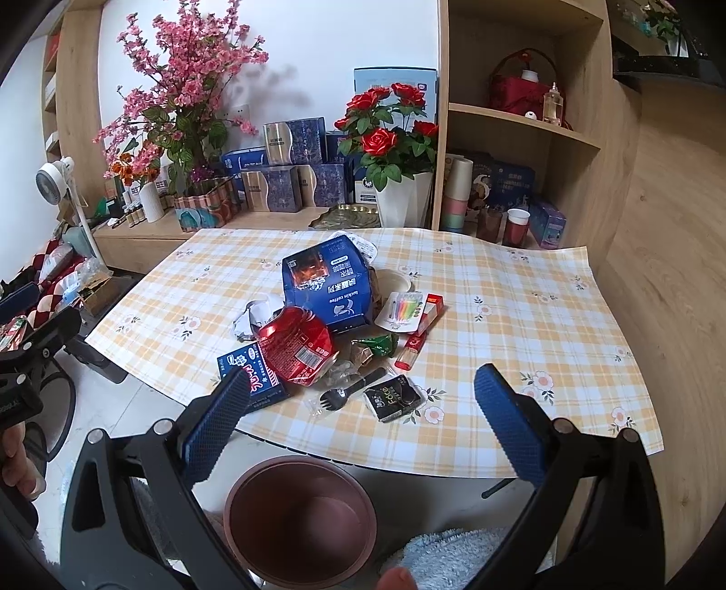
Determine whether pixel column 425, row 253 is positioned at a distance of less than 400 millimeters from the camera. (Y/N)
N
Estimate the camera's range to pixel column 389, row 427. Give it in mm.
Pixel column 389, row 427 sits about 324 millimeters away.
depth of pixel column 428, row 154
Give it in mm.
It's 611 millimeters away.
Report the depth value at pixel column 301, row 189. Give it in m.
0.947 meters, roughly.
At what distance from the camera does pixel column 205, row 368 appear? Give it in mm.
It's about 393 millimeters away.
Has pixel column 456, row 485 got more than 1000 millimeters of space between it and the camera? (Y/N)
N
